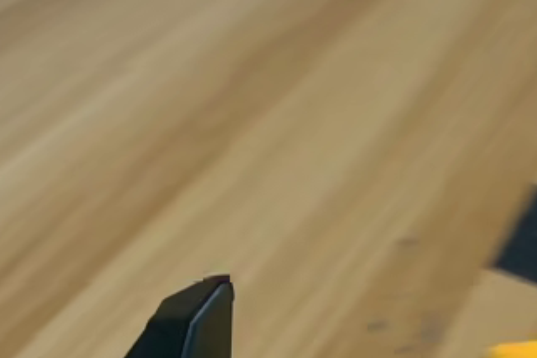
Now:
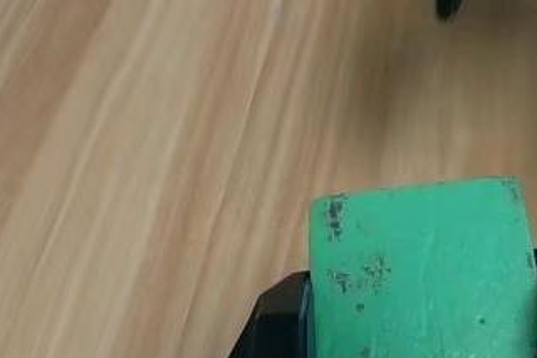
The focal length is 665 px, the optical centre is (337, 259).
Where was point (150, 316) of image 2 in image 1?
[389, 145]
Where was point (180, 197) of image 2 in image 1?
[429, 88]
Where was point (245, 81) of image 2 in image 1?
[495, 35]
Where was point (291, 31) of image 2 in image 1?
out of view
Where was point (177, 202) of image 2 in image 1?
[426, 90]
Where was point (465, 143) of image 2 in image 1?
out of view
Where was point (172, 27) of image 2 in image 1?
out of view
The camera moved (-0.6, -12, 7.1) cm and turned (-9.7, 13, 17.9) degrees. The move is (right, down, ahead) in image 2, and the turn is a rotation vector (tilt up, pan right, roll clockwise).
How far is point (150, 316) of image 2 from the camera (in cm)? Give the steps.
In image 1: (389, 145)
Lens distortion: small
With the camera's turn undone = (389, 145) rotated by (9.7, -13, -17.9) degrees = (180, 36)
Parallax in y = 36 - 316 = -280 px
Pixels from centre = 36 - 259 = -223 px
Depth = (focal length * move down - pixels from centre * move ahead) / parallax = (665 * (-12) - (-223) * 7.1) / (-280) = (-7980 - (-1583.3)) / (-280) = -6396.7 / (-280) = 22.8 cm
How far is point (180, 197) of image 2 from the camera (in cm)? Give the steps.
In image 1: (429, 88)
Lens distortion: small
With the camera's turn undone = (429, 88) rotated by (9.7, -13, -17.9) degrees = (201, -36)
Parallax in y = -36 - 197 = -233 px
Pixels from centre = -36 - 259 = -295 px
Depth = (focal length * move down - pixels from centre * move ahead) / parallax = (665 * (-12) - (-295) * 7.1) / (-233) = (-7980 - (-2094.5)) / (-233) = -5885.5 / (-233) = 25.3 cm
